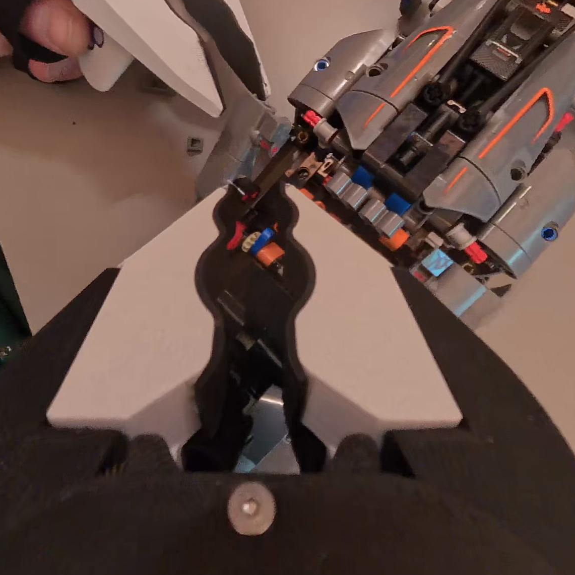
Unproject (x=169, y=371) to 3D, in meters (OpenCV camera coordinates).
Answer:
(-0.021, 0.014, 0.072)

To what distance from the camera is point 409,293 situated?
0.297ft

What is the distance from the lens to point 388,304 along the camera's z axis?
0.088 meters

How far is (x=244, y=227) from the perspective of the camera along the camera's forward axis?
15.9 centimetres

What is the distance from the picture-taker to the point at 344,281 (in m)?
0.092

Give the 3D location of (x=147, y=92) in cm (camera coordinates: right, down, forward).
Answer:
(-8.3, -11.6, 21.9)

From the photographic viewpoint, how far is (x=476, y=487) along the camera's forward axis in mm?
62

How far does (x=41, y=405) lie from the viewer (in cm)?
6.5

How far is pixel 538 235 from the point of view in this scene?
0.501 feet

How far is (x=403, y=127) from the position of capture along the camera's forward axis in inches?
5.52

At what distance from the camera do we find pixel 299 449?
0.645ft

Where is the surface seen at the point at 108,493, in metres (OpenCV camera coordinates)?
(-0.023, 0.025, 0.053)
